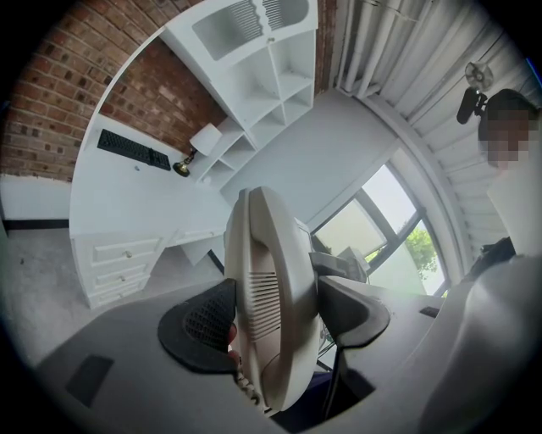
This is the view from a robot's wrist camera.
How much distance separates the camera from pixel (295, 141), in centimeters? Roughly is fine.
125cm
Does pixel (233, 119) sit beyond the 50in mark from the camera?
nope
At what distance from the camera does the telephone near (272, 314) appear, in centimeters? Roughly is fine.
10cm
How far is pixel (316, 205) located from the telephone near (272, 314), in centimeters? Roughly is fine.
124cm
